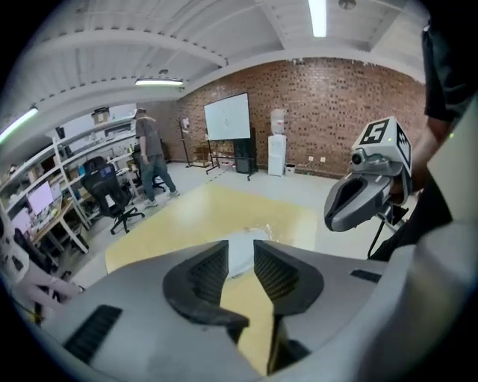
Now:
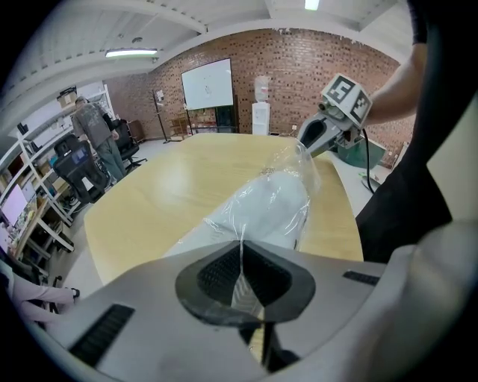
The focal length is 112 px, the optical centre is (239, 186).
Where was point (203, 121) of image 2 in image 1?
[222, 151]
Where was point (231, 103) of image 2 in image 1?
[248, 136]
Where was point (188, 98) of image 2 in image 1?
[209, 130]
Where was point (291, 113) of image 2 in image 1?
[307, 144]
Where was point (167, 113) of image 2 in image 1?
[191, 139]
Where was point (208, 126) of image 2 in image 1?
[227, 156]
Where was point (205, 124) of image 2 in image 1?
[224, 154]
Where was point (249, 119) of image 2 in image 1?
[265, 151]
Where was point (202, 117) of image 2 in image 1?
[222, 147]
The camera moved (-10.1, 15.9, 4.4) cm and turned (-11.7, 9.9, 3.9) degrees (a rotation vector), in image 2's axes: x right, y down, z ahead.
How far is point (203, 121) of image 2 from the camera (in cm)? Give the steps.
Match in image 1: (222, 151)
Lens distortion: too large to triangulate
Estimated depth ≈ 234.7 cm
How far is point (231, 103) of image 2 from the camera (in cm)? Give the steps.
Match in image 1: (248, 136)
Lens distortion: too large to triangulate
Estimated depth ≈ 184.0 cm
